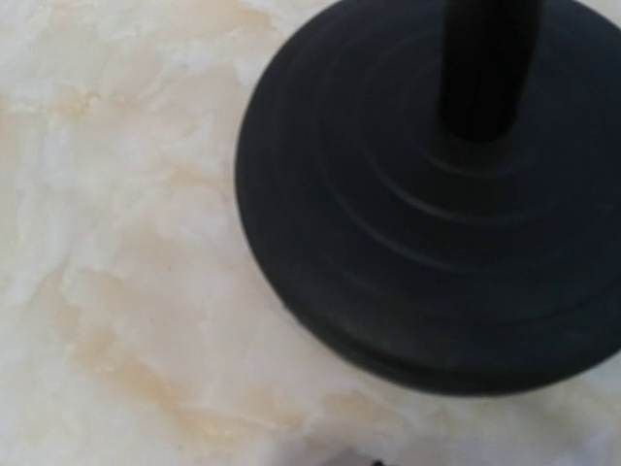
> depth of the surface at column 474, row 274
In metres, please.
0.097 m
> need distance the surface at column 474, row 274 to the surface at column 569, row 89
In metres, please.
0.052 m
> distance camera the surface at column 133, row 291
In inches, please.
4.8 in
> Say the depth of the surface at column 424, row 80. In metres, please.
0.112 m
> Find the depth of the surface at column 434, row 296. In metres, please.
0.097 m
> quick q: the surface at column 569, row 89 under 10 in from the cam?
yes
